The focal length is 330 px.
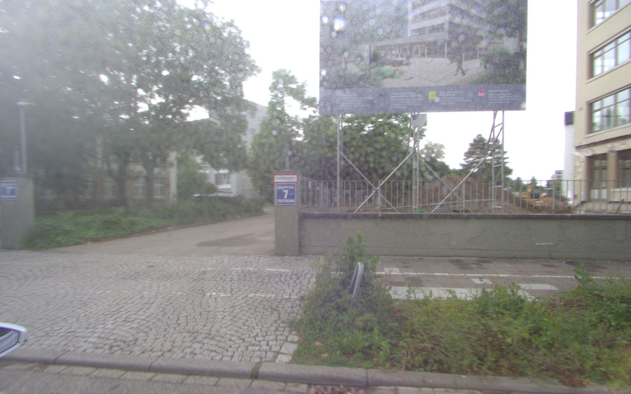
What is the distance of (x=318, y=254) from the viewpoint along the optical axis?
7851 mm

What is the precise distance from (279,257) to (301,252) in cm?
61

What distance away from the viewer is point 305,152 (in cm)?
3899

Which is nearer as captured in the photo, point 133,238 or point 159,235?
point 133,238

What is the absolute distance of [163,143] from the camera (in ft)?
51.3

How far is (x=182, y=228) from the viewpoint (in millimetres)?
13873

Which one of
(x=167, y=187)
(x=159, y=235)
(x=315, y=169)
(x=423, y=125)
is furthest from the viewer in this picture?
(x=167, y=187)

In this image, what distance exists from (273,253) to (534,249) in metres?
5.97

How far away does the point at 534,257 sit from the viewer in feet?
23.8

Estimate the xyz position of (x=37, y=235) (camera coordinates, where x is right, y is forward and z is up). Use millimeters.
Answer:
(-7672, 9015, -1029)

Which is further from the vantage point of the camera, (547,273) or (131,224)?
(131,224)

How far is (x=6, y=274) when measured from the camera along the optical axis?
6.26 metres

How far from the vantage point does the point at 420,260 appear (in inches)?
286

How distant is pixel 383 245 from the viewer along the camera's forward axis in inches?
302

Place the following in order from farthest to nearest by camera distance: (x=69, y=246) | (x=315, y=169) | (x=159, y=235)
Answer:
(x=315, y=169)
(x=159, y=235)
(x=69, y=246)

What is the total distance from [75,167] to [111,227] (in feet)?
37.2

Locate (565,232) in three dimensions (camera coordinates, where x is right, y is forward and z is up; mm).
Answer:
(5531, 7185, -758)

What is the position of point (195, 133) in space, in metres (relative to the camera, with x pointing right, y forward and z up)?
(-6.59, 17.98, 3.38)

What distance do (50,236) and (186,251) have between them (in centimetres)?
418

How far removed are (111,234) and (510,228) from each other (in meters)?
11.4

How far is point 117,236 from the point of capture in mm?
10745

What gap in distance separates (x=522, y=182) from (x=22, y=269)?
10.8 meters
